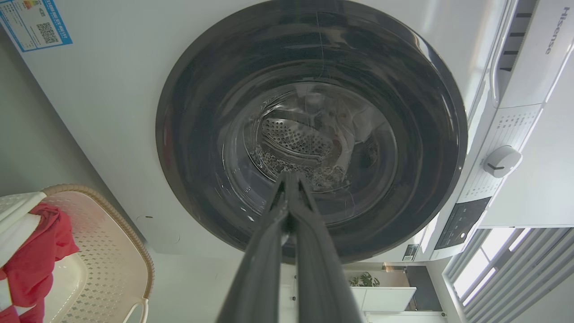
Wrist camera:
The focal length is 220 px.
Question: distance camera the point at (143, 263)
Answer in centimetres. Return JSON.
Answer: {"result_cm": 40.9}

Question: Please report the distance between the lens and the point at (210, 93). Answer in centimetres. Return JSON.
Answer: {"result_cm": 29.2}

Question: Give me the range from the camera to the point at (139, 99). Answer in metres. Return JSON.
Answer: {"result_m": 0.318}

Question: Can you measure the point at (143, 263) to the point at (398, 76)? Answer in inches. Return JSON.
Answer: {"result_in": 20.7}

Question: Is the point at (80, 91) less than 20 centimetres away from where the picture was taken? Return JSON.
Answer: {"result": false}

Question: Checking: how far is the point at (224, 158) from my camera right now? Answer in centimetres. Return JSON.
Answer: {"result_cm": 37.6}

